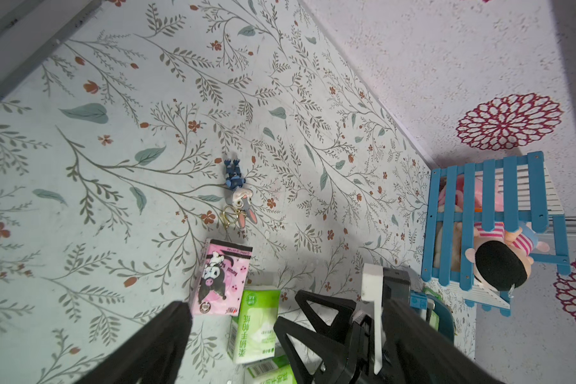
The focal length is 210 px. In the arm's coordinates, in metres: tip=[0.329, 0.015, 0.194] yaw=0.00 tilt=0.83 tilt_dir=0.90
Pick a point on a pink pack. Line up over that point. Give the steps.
Pink pack: pixel (222, 276)
Where the gripper would land: (205, 260)
Offset right in the picture ≈ 0.019 m
Offset up in the picture ≈ -0.017 m
Picture right, in the arm's axes = (cos(yaw), sin(yaw)) = (cos(0.00), sin(0.00)) = (1.000, 0.000)
Picture up, in the arm's axes = (-sin(yaw), cos(yaw)) = (0.000, 1.000)
Move = offset right × picture right + offset up × picture up = 0.019 × (1.000, 0.000) + (-0.017) × (0.000, 1.000) = (0.019, -0.017) m
New position = tip + move = (0.329, 0.015) + (0.019, -0.017) = (0.348, -0.002) m
Distance to move = √(0.019² + (-0.017)²) = 0.025 m
Lined up already (within 0.02 m)? 0.025 ≥ 0.02, so no
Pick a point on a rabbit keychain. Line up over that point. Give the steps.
Rabbit keychain: pixel (238, 193)
Where the gripper would land: (205, 260)
Offset right in the picture ≈ 0.033 m
Offset up in the picture ≈ 0.071 m
Picture right, in the arm's axes = (cos(yaw), sin(yaw)) = (cos(0.00), sin(0.00)) = (1.000, 0.000)
Picture up, in the arm's axes = (-sin(yaw), cos(yaw)) = (0.000, 1.000)
Move = offset right × picture right + offset up × picture up = 0.033 × (1.000, 0.000) + 0.071 × (0.000, 1.000) = (0.033, 0.071) m
New position = tip + move = (0.329, 0.015) + (0.033, 0.071) = (0.362, 0.086) m
Distance to move = √(0.033² + 0.071²) = 0.078 m
Lined up already (within 0.02 m)? 0.078 ≥ 0.02, so no
